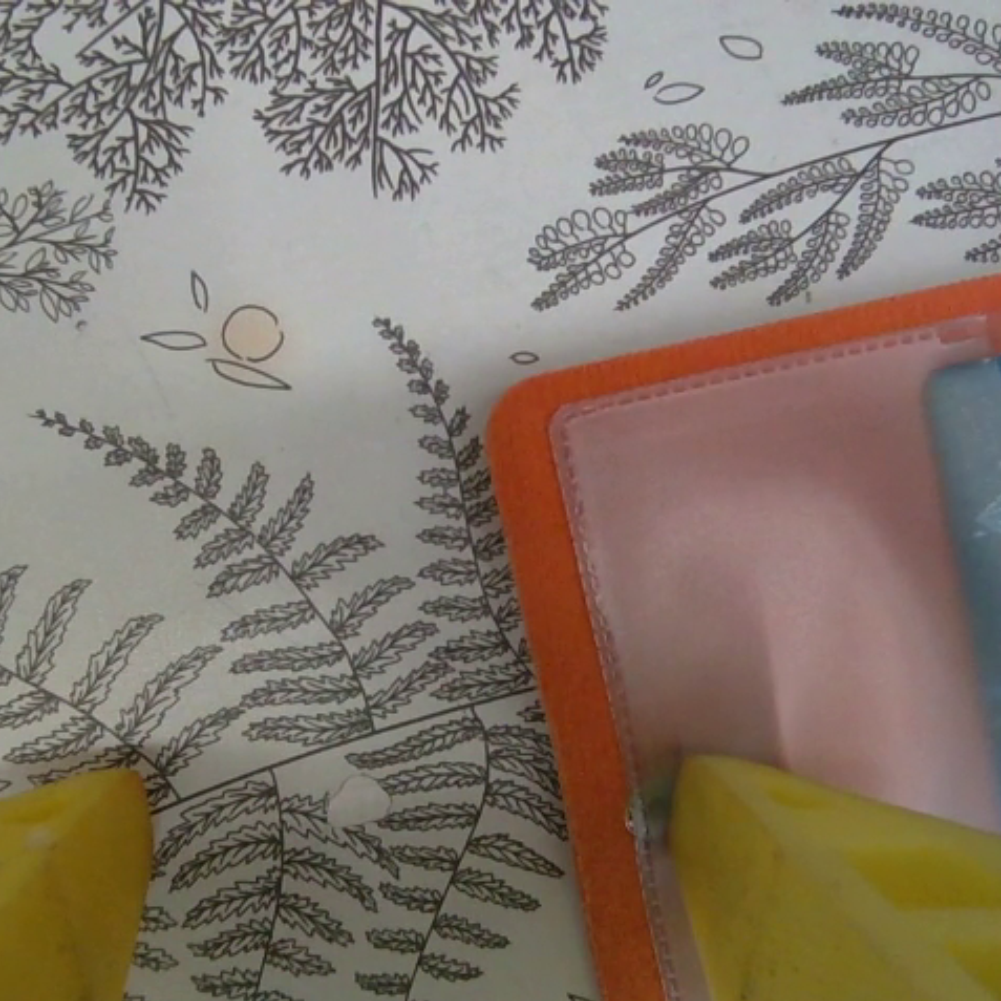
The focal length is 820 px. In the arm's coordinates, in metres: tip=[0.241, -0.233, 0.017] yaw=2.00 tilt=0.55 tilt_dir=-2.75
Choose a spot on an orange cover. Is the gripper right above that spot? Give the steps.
Orange cover: at (573, 693)
Going straight down, the gripper lands at: (412, 796)
Offset right in the picture ≈ 0.019 m
Offset up in the picture ≈ 0.012 m
Picture right, in the arm's axes = (cos(yaw), sin(yaw)) = (cos(2.00), sin(2.00)) = (-0.416, 0.909)
Picture up, in the arm's axes = (-sin(yaw), cos(yaw)) = (-0.909, -0.416)
Move = offset right × picture right + offset up × picture up = 0.019 × (-0.416, 0.909) + 0.012 × (-0.909, -0.416) = (-0.019, 0.012) m
Target = tip + move = (0.241, -0.233) + (-0.019, 0.012) = (0.222, -0.221) m
Distance to move = √((-0.019)² + 0.012²) = 0.022 m
Lined up (within 0.02 m)? 0.022 ≥ 0.02, so no
